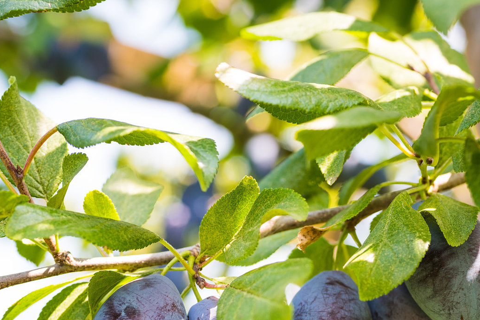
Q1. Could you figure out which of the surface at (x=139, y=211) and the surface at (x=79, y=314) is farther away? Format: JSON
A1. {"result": "surface at (x=139, y=211)"}

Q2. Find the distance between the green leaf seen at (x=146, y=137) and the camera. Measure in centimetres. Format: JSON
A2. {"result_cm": 23.2}

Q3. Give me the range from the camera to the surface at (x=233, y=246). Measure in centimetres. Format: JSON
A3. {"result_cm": 25.6}

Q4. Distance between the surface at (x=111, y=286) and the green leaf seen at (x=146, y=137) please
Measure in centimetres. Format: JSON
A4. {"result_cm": 6.0}

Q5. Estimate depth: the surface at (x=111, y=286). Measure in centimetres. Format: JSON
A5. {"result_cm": 25.3}

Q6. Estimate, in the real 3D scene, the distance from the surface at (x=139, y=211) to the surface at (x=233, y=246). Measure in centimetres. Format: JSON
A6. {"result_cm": 7.9}

